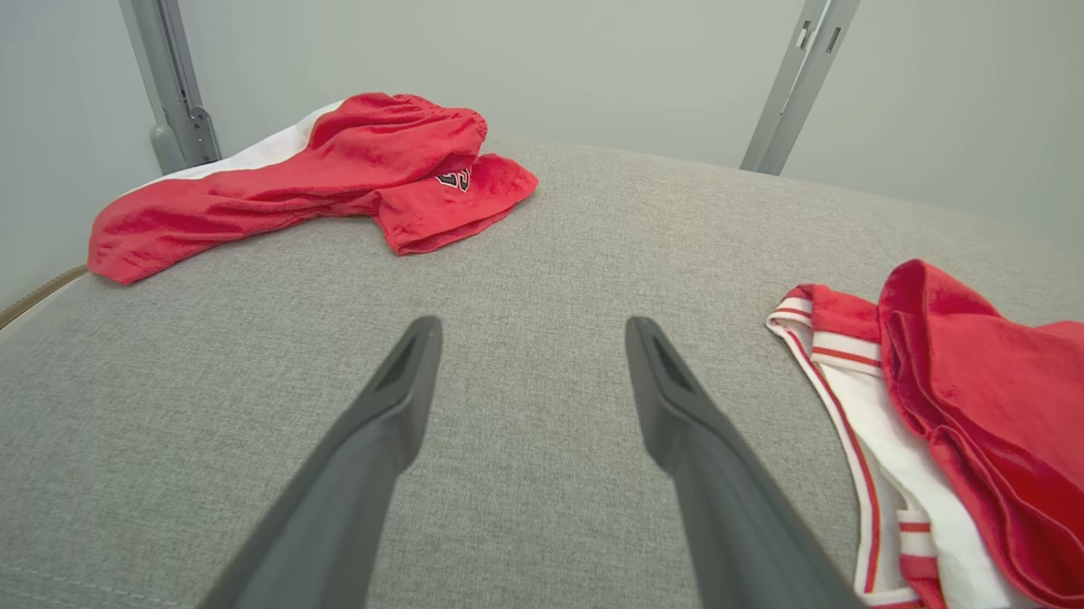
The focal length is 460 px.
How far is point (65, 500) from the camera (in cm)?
17.1
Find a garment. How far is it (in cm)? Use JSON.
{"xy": [387, 163], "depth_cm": 31.7}
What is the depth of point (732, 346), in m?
0.253
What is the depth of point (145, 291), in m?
0.251
